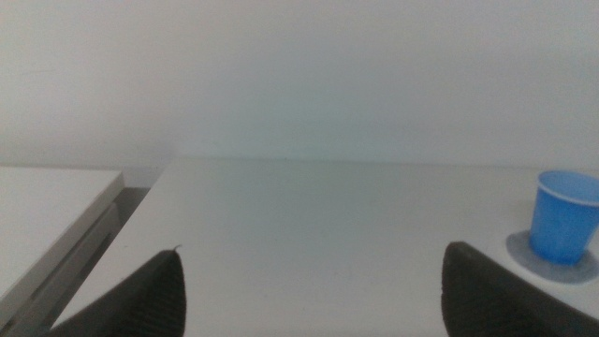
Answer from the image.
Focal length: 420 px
(1) Figure out the distance from the fingertips to the cup @ (564, 217).
Solution: 37.0 centimetres
